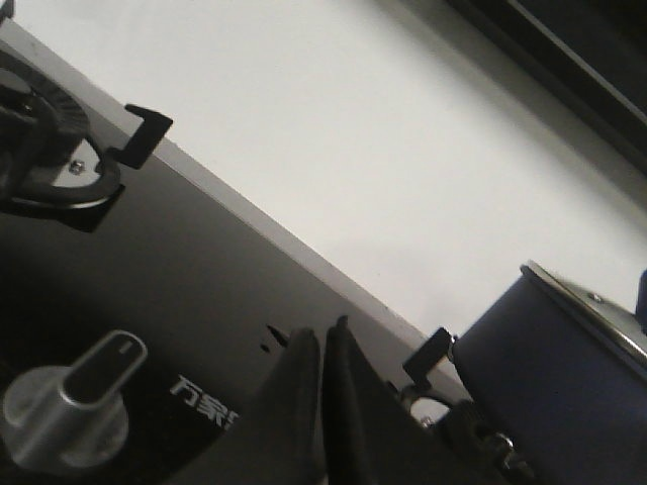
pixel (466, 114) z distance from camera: 559 mm.
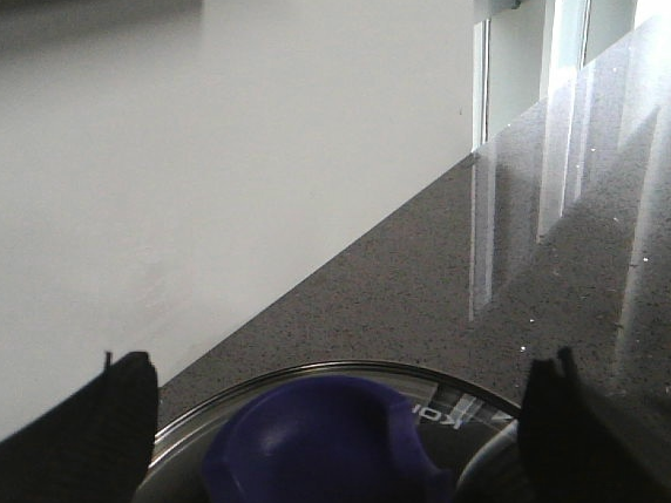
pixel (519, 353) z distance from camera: 449 mm.
